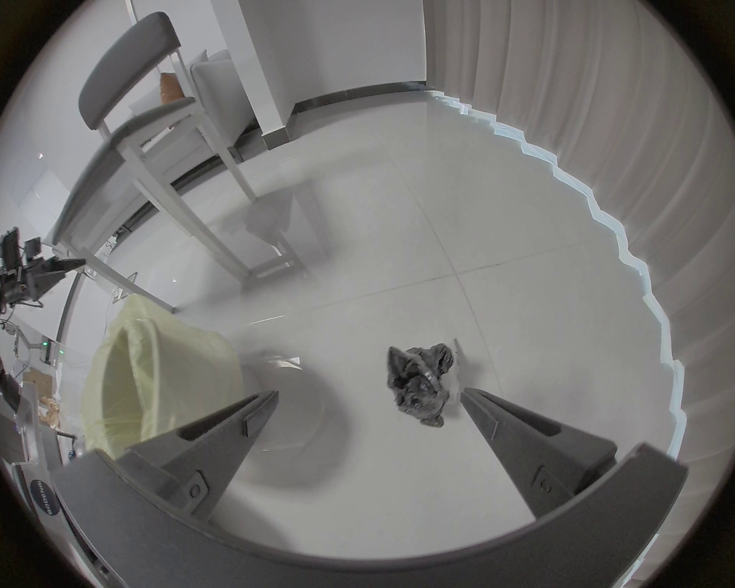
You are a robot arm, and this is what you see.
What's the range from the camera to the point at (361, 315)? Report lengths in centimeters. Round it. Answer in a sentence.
The distance from the camera to the point at (361, 315) is 39 centimeters.
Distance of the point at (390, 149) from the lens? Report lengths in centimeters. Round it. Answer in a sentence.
The point at (390, 149) has a depth from the camera of 69 centimeters.
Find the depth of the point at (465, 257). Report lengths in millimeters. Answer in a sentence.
The estimated depth of the point at (465, 257) from the camera is 416 millimeters.
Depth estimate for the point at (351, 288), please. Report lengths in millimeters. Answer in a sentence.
The point at (351, 288) lies at roughly 420 millimeters from the camera.
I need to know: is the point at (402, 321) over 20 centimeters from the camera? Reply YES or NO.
YES.
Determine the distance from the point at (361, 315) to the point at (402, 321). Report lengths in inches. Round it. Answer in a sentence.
Measured in 3D, the distance from the point at (361, 315) to the point at (402, 321) is 3 inches.
